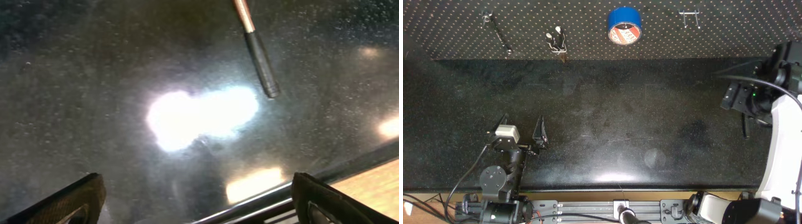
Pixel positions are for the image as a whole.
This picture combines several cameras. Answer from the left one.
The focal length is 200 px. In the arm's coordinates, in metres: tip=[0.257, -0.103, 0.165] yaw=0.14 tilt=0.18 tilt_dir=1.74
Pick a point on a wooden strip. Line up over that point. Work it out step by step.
Wooden strip: at (374, 187)
Spot straight below the gripper: (201, 98)
Gap right in the image ≈ 0.251 m
Gap up in the image ≈ -0.123 m
Image right, in the arm's axes = (cos(yaw), sin(yaw)) = (cos(0.14), sin(0.14)) = (0.990, 0.140)
Image up, in the arm's axes = (-sin(yaw), cos(yaw)) = (-0.140, 0.990)
Move = gap right × image right + gap up × image up = 0.251 × (0.990, 0.140) + (-0.123) × (-0.140, 0.990) = (0.266, -0.087) m
Target = tip + move = (0.257, -0.103) + (0.266, -0.087) = (0.523, -0.190) m
Distance to move = √(0.266² + (-0.087)²) = 0.280 m
Lined up already (within 0.02 m)? 0.280 ≥ 0.02, so no
